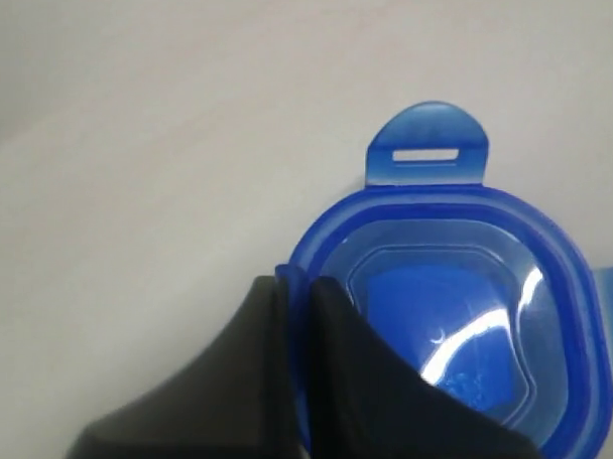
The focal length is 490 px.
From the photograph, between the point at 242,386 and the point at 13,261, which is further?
the point at 13,261

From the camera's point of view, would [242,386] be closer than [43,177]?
Yes

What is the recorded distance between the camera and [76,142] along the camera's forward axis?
183mm

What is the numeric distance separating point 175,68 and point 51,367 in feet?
0.377

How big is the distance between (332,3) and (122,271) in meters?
0.128

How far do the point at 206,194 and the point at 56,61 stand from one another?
8.0 cm

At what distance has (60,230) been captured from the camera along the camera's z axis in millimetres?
178

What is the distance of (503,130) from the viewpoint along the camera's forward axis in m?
0.180

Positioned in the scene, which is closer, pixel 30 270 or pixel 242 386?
pixel 242 386

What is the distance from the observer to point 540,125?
0.180m

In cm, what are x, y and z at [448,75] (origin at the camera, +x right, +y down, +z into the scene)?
(5.3, -5.8, 18.5)

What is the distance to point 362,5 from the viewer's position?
0.626 ft

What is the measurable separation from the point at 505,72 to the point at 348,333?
5.44 inches

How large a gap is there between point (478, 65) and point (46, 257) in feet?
0.562

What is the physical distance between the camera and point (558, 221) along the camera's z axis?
0.571 feet

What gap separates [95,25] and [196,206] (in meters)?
0.084

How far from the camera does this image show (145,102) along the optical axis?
18.6 centimetres

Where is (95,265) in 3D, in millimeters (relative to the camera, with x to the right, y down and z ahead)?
(-74, 12, 176)

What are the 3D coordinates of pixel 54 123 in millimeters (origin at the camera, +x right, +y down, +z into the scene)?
(-94, -40, 185)

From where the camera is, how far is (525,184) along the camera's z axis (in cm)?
17.6

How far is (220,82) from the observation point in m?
0.187
